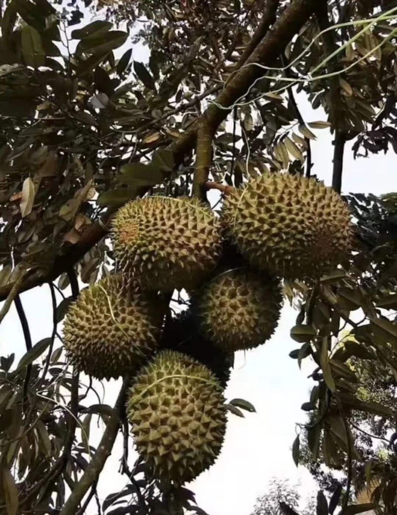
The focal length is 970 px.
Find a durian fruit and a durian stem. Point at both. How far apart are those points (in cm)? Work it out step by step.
Durian fruit: at (176, 417), depth ≈ 176.2 cm
Durian stem: at (202, 159), depth ≈ 191.2 cm
Difference across the image ≈ 48.5 cm
Depth difference = 191.2 − 176.2 = 15.0 cm
Straight-line distance = √(difference across the image² + depth difference²) = √(48.5² + 15.0²) = 50.8 cm
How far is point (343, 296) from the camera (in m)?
2.15
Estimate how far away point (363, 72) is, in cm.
251.2
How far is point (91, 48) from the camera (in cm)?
194.9
